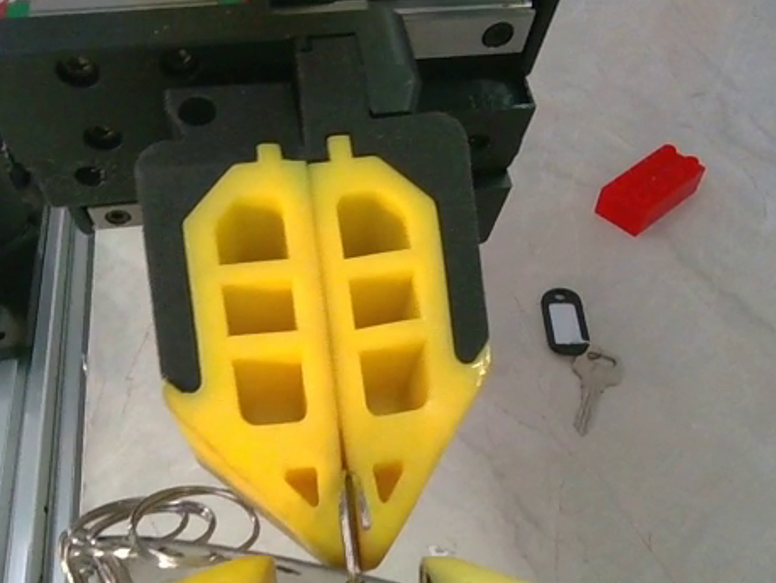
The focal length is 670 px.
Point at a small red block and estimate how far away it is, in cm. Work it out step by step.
Pixel: (649, 190)
Edges: (607, 220), (695, 157)
Size in the image = √((695 − 607)² + (220 − 157)²) = 108 px
Actual size ≈ 6.9 cm
Distance from the camera = focal length × actual size ÷ size in the image = 670 × 6.9 ÷ 108 = 42.8 cm
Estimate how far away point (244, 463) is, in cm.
9.8
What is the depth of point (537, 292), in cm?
38.5
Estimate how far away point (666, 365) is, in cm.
34.9
